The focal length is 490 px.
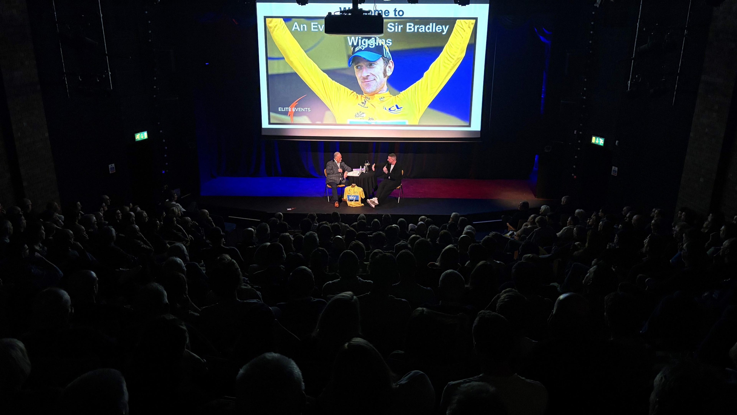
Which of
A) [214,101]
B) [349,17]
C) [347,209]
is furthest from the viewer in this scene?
[214,101]

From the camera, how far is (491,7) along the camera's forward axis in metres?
9.70

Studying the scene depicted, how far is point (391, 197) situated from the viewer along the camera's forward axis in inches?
394

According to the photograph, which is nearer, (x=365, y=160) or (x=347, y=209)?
(x=347, y=209)

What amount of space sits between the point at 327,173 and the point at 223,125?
3.42 meters

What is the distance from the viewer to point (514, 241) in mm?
5238

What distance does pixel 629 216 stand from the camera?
6.00m

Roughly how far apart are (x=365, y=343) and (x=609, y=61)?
29.1ft

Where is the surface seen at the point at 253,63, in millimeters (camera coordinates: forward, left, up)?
(10344, 2423, 3039)

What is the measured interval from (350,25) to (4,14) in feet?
15.5

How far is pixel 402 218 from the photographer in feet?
21.1

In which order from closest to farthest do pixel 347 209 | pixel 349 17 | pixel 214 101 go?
1. pixel 349 17
2. pixel 347 209
3. pixel 214 101

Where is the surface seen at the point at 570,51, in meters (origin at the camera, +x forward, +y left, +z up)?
(9.36, -3.86, 2.98)

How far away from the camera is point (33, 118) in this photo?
7320mm

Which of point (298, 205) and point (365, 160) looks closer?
point (298, 205)

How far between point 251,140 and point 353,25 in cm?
577

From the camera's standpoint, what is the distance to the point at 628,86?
7812 millimetres

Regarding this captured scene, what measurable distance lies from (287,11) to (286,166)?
12.1ft

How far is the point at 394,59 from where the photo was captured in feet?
32.4

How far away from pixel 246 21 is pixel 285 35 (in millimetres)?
1004

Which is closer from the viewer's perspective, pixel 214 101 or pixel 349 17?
pixel 349 17

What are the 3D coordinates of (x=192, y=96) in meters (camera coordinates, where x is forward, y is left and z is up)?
(10.35, 3.71, 2.33)

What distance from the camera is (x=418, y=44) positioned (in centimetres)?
984
